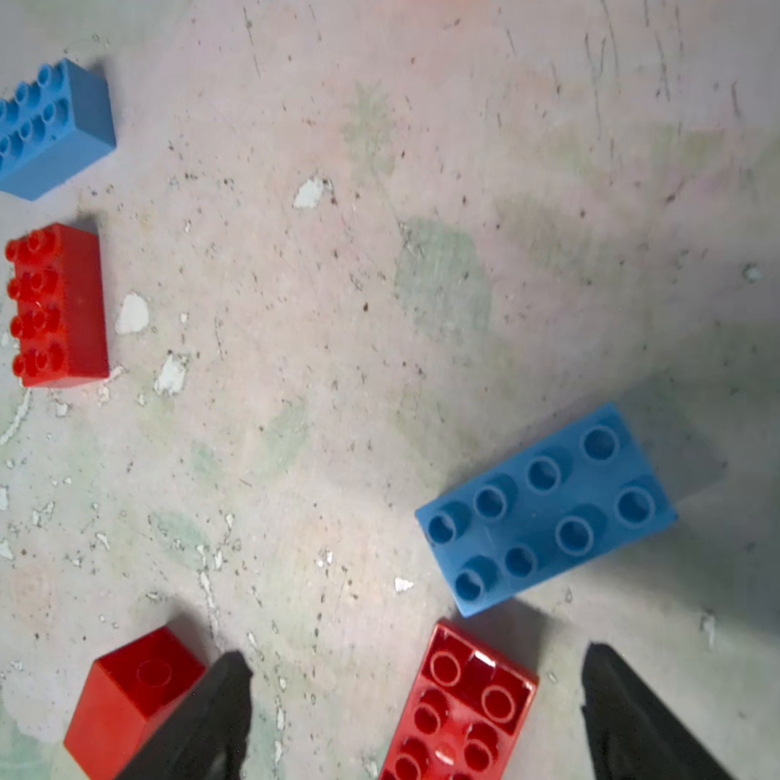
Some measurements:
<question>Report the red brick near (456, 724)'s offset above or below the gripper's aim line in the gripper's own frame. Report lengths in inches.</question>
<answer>2.2 inches down.</answer>
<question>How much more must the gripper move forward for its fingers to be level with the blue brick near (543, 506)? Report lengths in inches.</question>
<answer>1.7 inches ahead.</answer>
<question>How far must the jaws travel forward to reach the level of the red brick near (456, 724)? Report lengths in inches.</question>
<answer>0.9 inches from the fingertips.</answer>
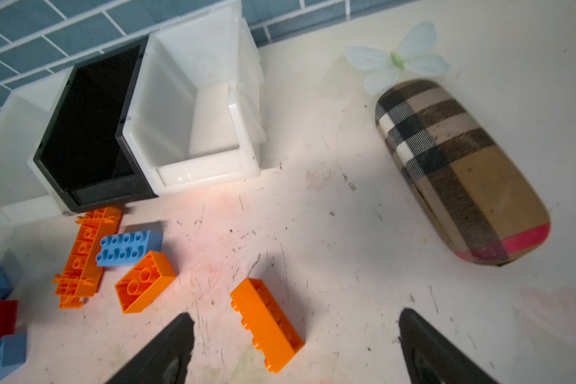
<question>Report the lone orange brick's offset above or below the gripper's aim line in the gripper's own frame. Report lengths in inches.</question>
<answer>2.8 inches down.</answer>
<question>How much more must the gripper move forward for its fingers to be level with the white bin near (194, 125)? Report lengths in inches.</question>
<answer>9.9 inches ahead.</answer>
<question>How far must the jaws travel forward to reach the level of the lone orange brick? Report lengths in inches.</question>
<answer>1.9 inches from the fingertips.</answer>
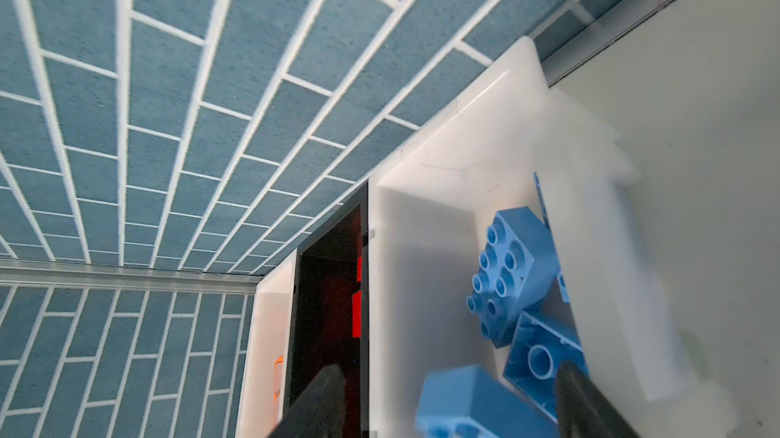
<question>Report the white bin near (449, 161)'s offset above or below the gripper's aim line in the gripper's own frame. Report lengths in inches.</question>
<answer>0.6 inches up.</answer>
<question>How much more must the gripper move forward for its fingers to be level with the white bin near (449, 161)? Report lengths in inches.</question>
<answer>4.2 inches ahead.</answer>
